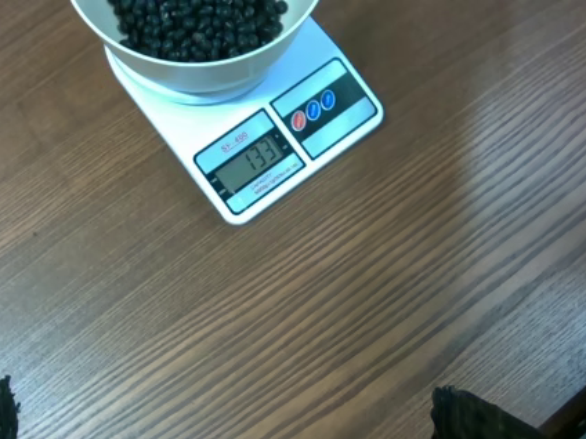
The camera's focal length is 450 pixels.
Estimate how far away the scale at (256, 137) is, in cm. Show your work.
Actual span ≈ 15.0 cm
Edge pixels: (169, 144), (321, 30)
Apparent span = √((321 − 169)² + (144 − 30)²) = 190 px
Depth = focal length × actual span / apparent span = 450 × 15.0 / 190 = 35.5 cm
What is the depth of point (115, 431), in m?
0.320
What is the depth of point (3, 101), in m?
0.361
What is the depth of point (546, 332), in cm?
33.4
